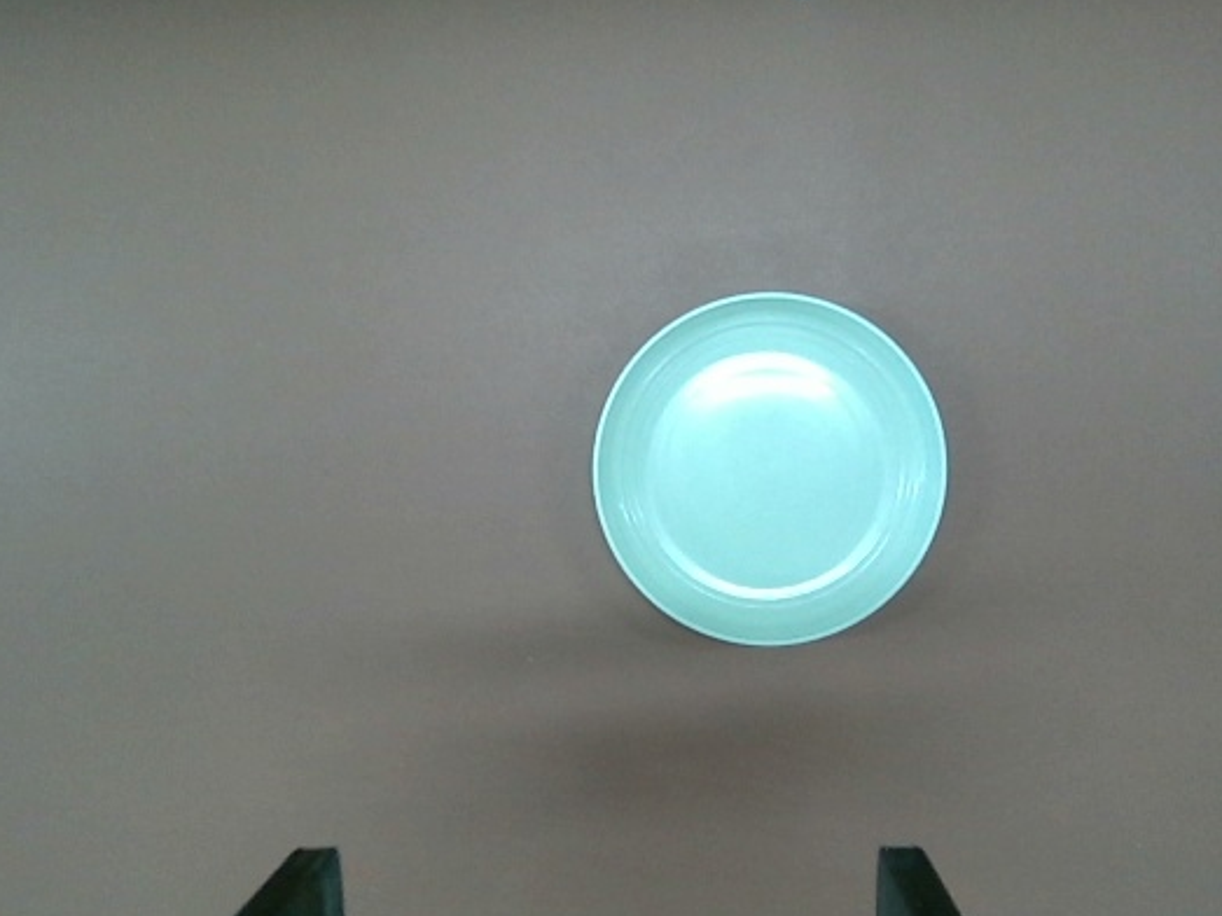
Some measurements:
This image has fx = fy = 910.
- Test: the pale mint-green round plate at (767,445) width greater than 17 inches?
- No
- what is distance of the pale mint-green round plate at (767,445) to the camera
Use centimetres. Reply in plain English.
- From the lens, the pale mint-green round plate at (767,445) is about 52.5 centimetres away.
